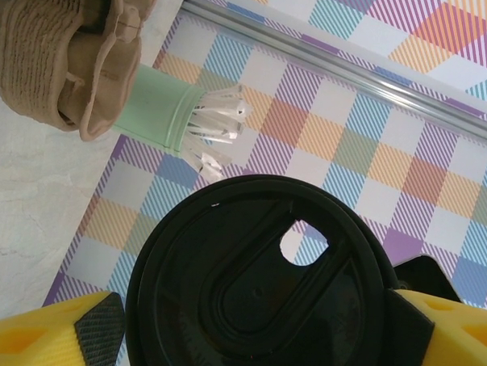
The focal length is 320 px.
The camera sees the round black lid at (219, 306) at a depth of 0.098 m.
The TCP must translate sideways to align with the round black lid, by 0.010 m to the left.
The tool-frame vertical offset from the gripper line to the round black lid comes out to 0.004 m down.
